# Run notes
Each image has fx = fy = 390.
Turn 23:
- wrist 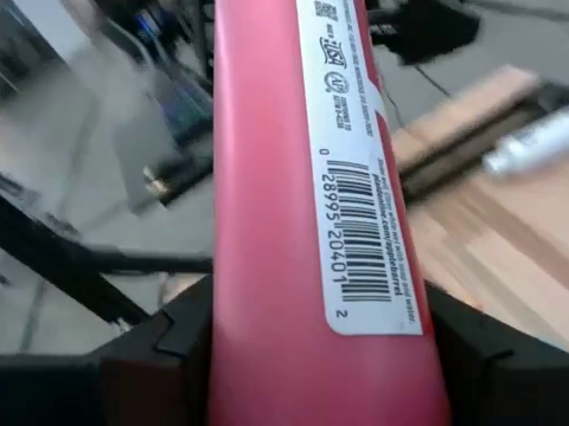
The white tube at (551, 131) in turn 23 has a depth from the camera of fifty-two centimetres.
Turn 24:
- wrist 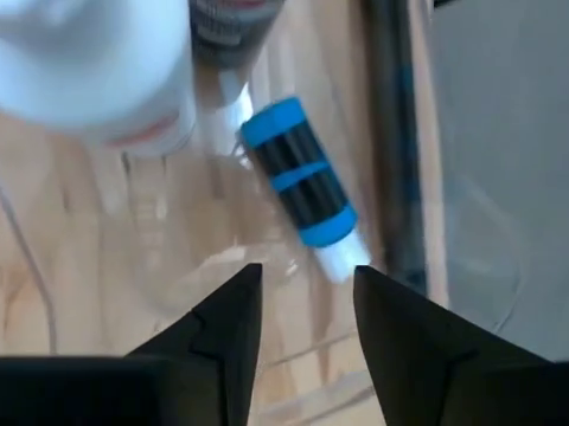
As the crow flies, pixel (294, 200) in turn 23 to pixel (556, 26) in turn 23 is two hundred seventy-four centimetres.
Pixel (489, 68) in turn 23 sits two hundred sixteen centimetres from the camera.
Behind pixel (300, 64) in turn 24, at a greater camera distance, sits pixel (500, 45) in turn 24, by ninety-eight centimetres.
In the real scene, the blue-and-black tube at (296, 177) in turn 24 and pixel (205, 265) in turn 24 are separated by eight centimetres, point to point.
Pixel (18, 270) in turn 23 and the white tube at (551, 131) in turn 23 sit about three hundred forty-four centimetres from each other.
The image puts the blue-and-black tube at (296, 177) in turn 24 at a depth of twenty centimetres.
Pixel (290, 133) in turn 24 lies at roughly twenty centimetres from the camera.
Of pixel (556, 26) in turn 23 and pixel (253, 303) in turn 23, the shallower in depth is pixel (253, 303) in turn 23.
